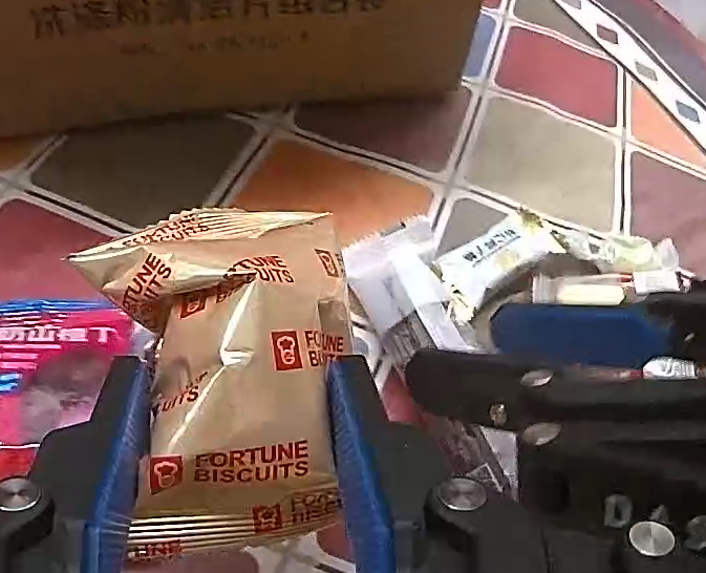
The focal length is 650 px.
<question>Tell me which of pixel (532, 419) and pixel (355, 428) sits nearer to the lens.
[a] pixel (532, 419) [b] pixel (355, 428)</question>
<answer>[b]</answer>
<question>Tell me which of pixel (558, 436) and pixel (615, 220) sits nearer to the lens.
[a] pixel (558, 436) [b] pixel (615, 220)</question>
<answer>[a]</answer>
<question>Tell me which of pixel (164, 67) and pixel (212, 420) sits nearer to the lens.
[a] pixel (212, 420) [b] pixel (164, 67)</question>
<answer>[a]</answer>
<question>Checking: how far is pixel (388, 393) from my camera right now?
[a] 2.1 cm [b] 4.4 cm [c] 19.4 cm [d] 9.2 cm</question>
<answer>[c]</answer>
